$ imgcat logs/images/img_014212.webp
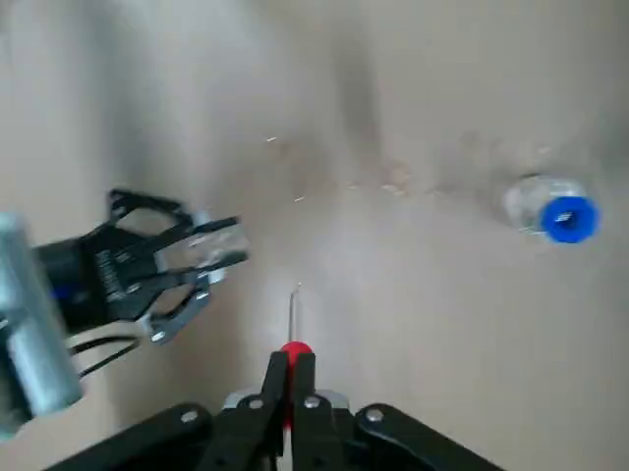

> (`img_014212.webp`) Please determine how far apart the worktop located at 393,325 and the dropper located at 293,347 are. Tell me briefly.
Approximately 31.9cm.
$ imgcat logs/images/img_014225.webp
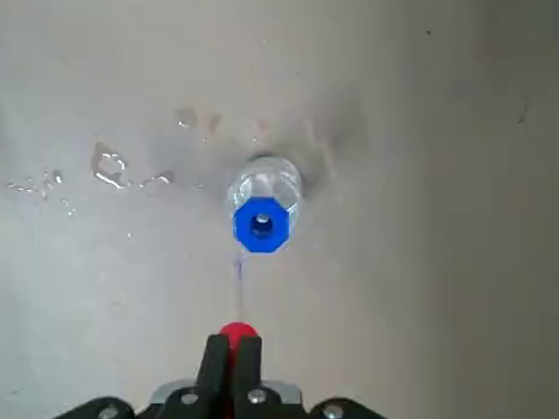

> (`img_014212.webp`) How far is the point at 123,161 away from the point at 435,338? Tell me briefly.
About 46.7cm apart.
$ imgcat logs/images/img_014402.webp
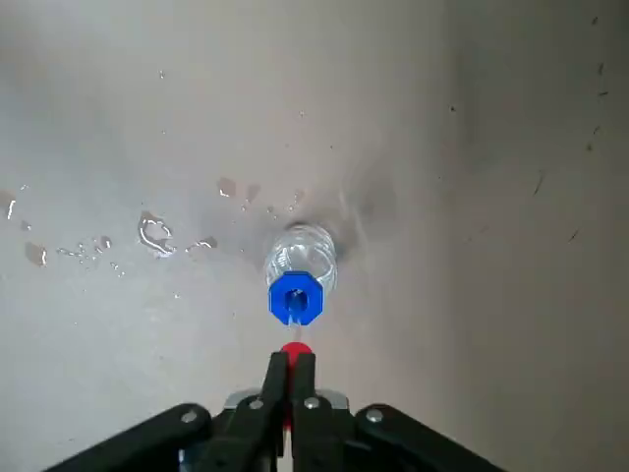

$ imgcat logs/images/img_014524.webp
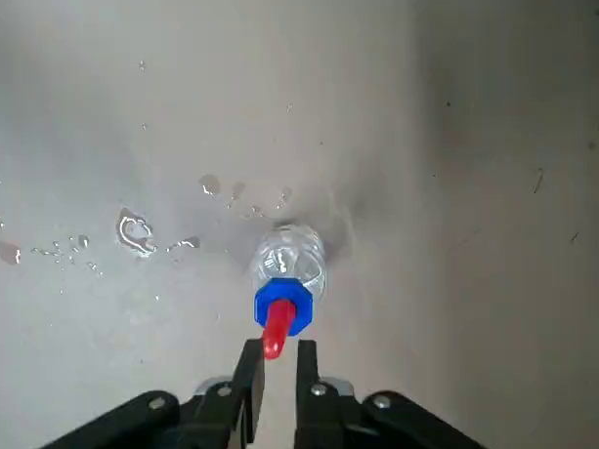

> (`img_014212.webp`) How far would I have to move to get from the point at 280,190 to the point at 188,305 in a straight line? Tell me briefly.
Best guess: 18.7cm.
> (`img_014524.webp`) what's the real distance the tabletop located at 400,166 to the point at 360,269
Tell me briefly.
Looks like 9.3cm.
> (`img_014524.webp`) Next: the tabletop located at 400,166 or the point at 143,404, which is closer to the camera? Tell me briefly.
I'd say the point at 143,404.
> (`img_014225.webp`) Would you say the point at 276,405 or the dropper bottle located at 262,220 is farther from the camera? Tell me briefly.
The dropper bottle located at 262,220 lies farther out.
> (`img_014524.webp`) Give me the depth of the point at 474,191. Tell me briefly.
30.6cm or so.
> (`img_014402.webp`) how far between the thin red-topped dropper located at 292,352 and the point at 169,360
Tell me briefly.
roughly 27.7cm
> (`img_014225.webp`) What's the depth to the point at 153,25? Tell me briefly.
Its depth is about 35.5cm.
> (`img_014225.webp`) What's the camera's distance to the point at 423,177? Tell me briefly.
Roughly 38.0cm.
